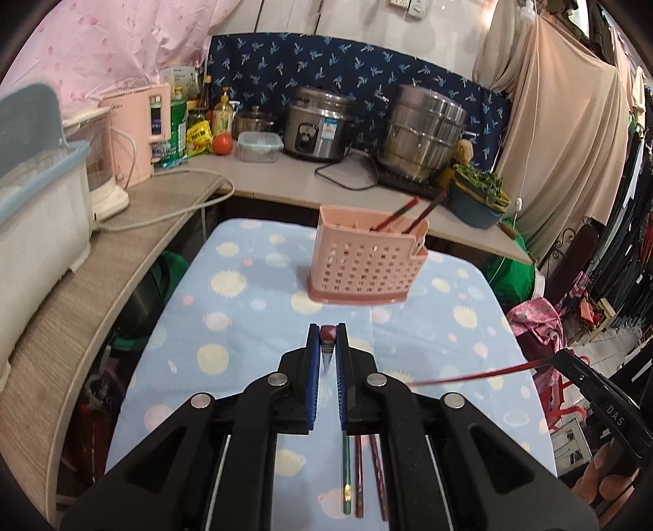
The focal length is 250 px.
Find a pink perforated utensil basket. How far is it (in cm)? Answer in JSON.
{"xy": [367, 262], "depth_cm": 37.4}
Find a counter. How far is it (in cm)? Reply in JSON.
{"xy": [286, 180], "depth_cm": 67.8}
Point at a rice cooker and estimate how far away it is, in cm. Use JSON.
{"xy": [316, 123], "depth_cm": 73.3}
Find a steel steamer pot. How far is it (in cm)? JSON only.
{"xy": [420, 131], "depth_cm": 66.3}
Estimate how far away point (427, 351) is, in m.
0.366
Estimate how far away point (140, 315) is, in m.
0.461
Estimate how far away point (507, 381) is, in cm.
33.2
